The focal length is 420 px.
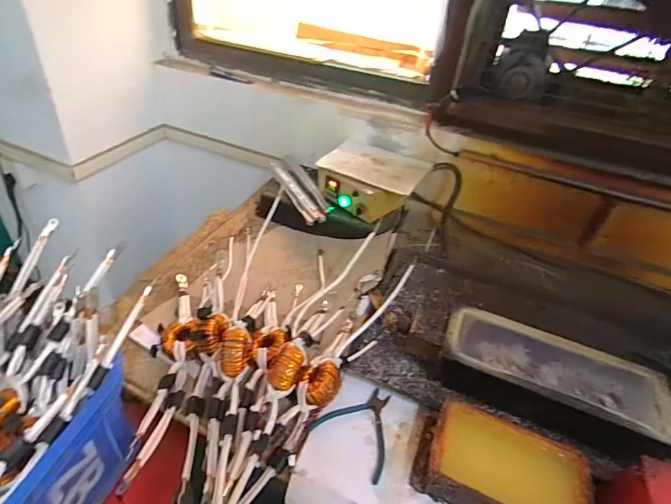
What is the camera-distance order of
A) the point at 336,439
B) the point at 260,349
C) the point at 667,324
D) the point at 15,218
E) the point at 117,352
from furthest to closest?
the point at 15,218 → the point at 667,324 → the point at 260,349 → the point at 336,439 → the point at 117,352

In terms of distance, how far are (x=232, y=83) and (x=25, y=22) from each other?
55.2cm

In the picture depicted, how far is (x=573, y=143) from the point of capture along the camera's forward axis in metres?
1.127

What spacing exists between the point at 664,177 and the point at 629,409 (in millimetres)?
558

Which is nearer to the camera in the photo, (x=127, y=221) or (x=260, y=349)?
(x=260, y=349)

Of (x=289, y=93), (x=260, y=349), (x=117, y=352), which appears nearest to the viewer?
(x=117, y=352)

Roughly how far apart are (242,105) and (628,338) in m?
1.213

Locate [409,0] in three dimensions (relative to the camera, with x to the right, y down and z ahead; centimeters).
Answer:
(18.5, -63.7, 106.9)

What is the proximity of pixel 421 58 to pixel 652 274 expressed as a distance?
0.810 m

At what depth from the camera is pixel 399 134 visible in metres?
1.132

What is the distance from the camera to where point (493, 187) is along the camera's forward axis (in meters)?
1.150

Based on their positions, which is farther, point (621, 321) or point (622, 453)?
point (621, 321)

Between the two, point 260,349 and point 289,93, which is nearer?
point 260,349

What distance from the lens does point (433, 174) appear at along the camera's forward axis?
3.981ft

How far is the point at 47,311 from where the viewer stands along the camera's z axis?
554 millimetres

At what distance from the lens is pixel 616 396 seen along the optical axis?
2.240 feet

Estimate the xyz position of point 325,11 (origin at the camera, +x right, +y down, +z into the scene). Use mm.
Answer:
(-32, -681, 1180)

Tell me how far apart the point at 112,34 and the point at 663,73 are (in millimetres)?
1376

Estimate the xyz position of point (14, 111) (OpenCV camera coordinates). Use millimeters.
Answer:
(-971, -425, 1191)

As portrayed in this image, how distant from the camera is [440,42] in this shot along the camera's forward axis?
1070 millimetres

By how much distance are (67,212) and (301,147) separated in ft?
2.764

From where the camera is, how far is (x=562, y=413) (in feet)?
2.178

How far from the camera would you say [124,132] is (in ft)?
4.365
